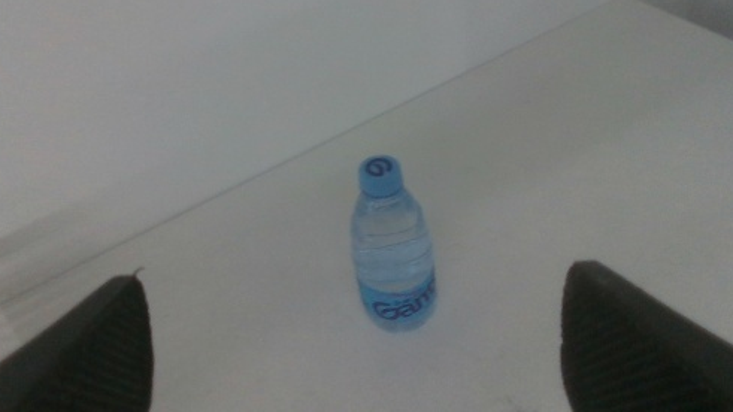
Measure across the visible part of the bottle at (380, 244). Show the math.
Real size: about 5.8 cm
Edge pixels: (353, 249), (429, 236)
Size in pixels = sqrt((429 - 353)^2 + (249 - 236)^2) = 77 px
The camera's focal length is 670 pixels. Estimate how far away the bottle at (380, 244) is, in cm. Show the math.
Depth = focal length * real size / size in pixels = 670 * 5.8 / 77 = 50.5 cm
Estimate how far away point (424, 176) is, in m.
0.69
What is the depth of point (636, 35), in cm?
81.5
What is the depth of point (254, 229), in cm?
67.8
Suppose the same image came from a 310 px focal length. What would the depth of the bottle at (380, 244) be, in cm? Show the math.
Depth = focal length * real size / size in pixels = 310 * 5.8 / 77 = 23.4 cm
